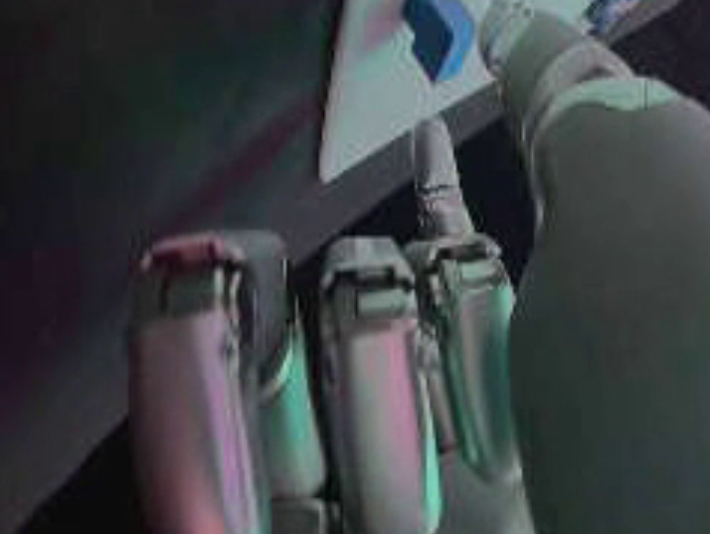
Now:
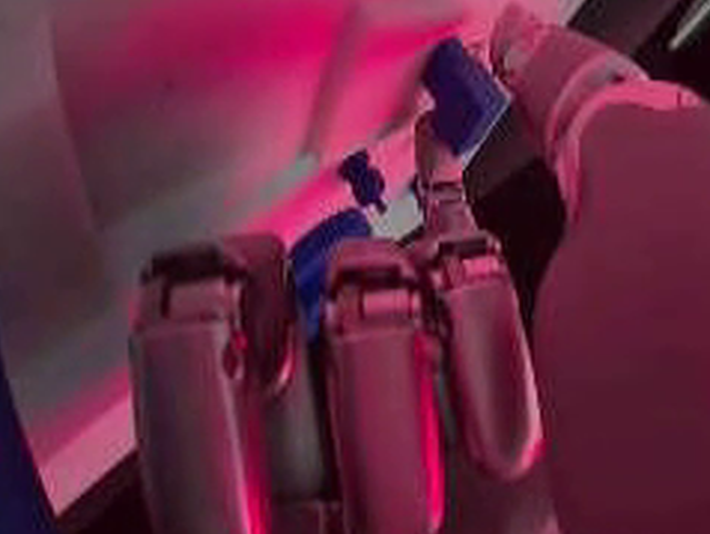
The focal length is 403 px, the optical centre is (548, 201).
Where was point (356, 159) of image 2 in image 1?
out of view
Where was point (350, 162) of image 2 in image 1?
out of view
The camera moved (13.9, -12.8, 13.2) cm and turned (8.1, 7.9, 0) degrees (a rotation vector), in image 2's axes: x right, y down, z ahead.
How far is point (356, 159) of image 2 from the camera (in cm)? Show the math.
Match in image 1: out of view, so can't triangulate
Estimated depth: about 14.7 cm
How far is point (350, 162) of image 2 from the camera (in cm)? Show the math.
Match in image 1: out of view, so can't triangulate
Estimated depth: about 14.7 cm
